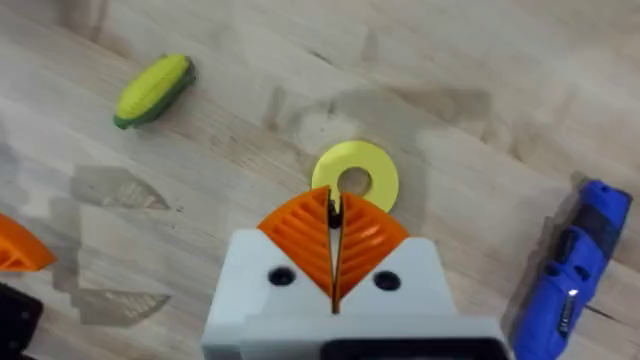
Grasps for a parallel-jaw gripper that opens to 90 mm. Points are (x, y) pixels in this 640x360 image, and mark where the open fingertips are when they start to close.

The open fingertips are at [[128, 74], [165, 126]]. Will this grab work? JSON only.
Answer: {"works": true}

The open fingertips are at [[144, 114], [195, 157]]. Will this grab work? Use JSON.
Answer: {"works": false, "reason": "finger_hits_object"}

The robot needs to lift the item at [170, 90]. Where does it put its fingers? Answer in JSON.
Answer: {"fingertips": [[135, 72], [176, 112]]}

